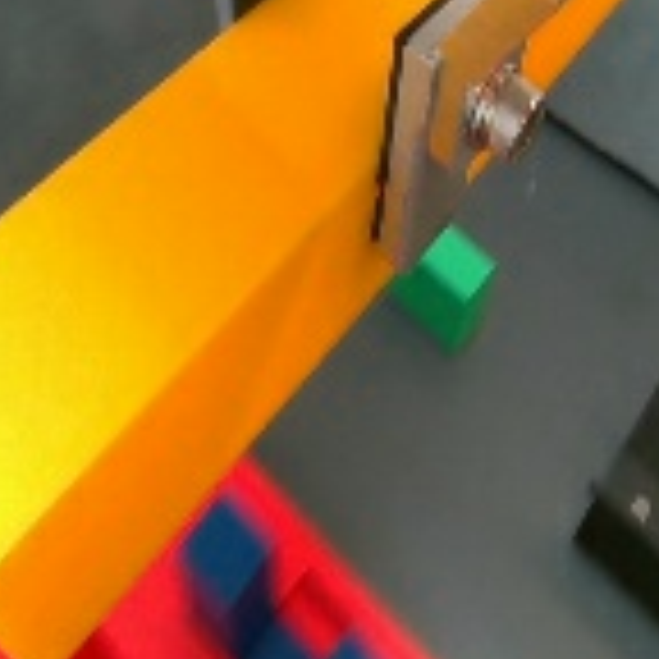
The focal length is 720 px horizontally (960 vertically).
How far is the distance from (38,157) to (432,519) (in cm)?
29.2

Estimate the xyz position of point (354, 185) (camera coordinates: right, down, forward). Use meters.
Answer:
(0.005, -0.021, 0.137)

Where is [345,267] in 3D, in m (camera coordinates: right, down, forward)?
(0.003, -0.010, 0.151)

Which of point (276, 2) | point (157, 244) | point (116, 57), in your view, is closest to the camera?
point (157, 244)

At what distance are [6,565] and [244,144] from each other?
0.07 m

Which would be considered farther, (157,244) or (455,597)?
(455,597)

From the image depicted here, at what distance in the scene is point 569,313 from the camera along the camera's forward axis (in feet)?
1.67

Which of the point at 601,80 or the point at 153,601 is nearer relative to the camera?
the point at 153,601

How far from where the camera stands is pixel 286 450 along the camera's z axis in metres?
0.45

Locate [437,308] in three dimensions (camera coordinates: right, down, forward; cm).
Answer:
(7.0, -1.1, 47.7)

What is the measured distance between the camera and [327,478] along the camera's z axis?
44.3 centimetres

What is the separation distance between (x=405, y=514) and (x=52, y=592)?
0.33 metres

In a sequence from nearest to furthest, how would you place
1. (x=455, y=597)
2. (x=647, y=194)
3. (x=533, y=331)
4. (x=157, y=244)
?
(x=157, y=244) → (x=455, y=597) → (x=533, y=331) → (x=647, y=194)

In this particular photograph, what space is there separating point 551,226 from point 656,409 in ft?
0.46

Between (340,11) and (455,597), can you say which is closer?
(340,11)

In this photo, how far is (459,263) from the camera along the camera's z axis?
46.4cm

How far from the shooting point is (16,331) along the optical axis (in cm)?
11.6

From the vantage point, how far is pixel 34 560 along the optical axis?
0.11 metres

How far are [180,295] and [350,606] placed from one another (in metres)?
0.26

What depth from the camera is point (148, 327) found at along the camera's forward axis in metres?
0.12

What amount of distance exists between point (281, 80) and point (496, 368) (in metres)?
0.36

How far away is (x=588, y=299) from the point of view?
0.51 m

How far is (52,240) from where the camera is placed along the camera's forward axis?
4.88 inches
